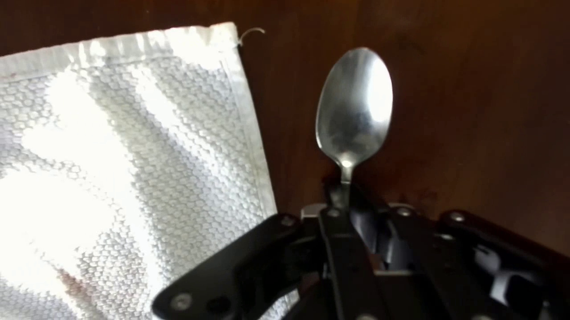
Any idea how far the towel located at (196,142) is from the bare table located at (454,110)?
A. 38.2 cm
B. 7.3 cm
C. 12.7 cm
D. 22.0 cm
C
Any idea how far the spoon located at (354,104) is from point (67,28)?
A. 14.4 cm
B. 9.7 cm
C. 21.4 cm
A
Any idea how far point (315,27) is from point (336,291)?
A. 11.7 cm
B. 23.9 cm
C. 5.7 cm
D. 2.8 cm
A
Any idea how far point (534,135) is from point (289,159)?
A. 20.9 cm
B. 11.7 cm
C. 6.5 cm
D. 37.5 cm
B
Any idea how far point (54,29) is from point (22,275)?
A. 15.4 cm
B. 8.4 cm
A
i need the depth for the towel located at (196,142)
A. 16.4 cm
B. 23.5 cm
A
